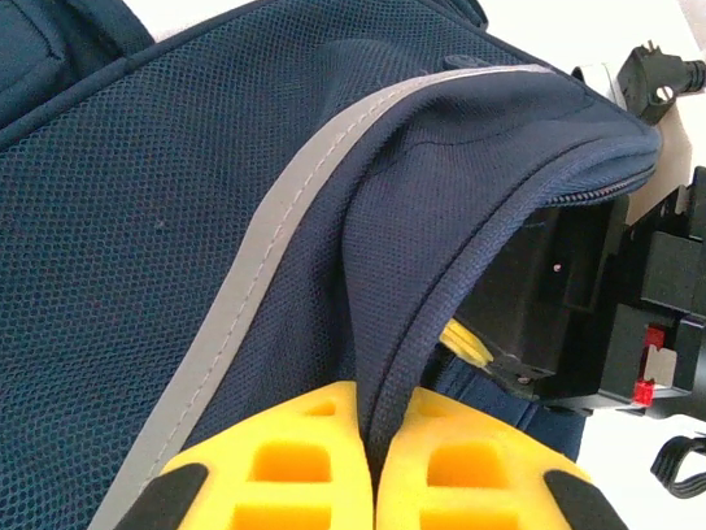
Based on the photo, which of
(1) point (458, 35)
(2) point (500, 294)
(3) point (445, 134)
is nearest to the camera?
(3) point (445, 134)

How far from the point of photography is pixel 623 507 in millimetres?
328

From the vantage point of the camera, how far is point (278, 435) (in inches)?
2.87

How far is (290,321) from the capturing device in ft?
0.370

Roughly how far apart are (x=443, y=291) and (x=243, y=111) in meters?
0.122

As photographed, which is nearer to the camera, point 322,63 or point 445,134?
point 445,134

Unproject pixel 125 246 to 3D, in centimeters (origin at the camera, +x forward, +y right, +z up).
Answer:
(15.2, -6.8, 0.6)

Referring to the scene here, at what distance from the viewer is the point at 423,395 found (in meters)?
0.086

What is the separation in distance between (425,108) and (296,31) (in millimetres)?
96

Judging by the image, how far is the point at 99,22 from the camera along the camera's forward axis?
0.165 m

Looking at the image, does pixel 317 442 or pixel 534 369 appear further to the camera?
pixel 534 369

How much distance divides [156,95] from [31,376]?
9.0 centimetres

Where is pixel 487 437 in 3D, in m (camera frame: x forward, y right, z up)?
(0.071, 0.019, -0.024)

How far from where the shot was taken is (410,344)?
0.075 m

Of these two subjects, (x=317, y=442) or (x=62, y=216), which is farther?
(x=62, y=216)

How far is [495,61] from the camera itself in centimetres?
20.2

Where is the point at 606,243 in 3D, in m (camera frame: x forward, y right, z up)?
(0.145, 0.074, 0.006)

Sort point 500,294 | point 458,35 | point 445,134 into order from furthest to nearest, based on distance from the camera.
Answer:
1. point 458,35
2. point 500,294
3. point 445,134

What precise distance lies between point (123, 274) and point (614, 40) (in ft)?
1.313

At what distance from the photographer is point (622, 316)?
0.121m

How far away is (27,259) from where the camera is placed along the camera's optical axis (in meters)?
0.143

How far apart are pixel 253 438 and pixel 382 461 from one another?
0.73 inches
